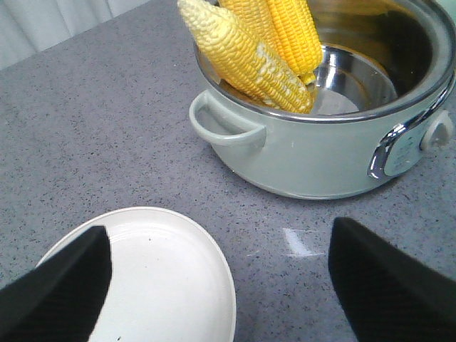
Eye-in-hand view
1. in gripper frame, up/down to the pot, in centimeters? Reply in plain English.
Nudge it 1 centimetre up.
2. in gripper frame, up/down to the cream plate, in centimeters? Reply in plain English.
Nudge it 16 centimetres down.
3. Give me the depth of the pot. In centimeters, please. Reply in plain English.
Maybe 39 centimetres.
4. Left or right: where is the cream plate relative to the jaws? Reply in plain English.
The answer is left.
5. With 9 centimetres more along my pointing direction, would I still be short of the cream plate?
yes
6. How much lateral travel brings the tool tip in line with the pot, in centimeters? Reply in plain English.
I'd say 19 centimetres to the right.
